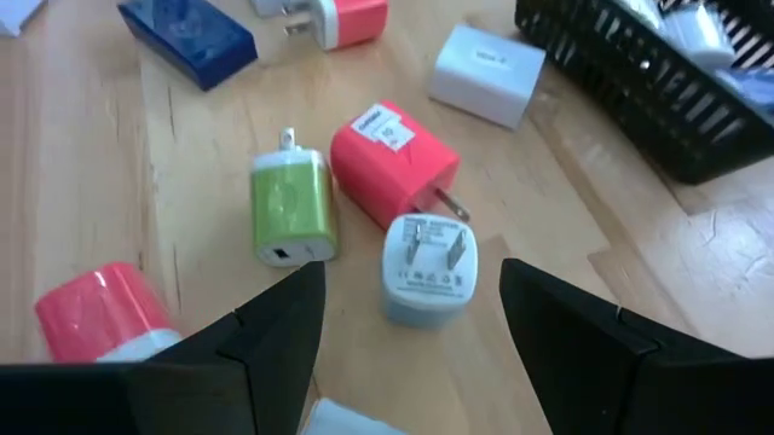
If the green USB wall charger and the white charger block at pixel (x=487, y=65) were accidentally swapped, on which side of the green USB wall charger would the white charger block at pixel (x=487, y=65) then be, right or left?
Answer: left
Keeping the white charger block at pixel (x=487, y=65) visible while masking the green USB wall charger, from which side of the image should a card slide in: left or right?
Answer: left
